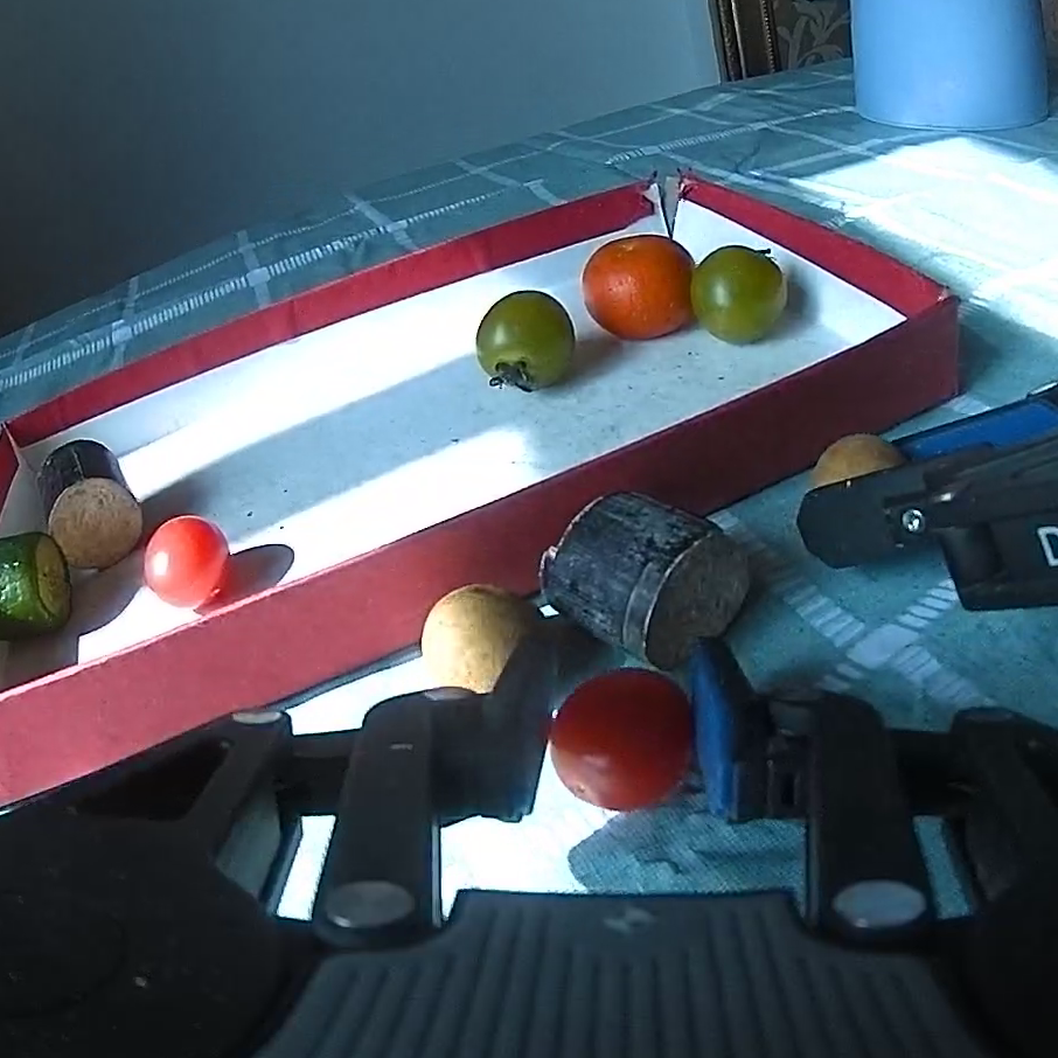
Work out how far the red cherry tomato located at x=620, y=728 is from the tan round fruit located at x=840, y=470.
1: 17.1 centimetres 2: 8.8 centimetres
2
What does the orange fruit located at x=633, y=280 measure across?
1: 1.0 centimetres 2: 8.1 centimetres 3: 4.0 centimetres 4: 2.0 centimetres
3
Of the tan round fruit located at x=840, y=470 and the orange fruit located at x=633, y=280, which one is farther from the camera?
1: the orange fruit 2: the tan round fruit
1
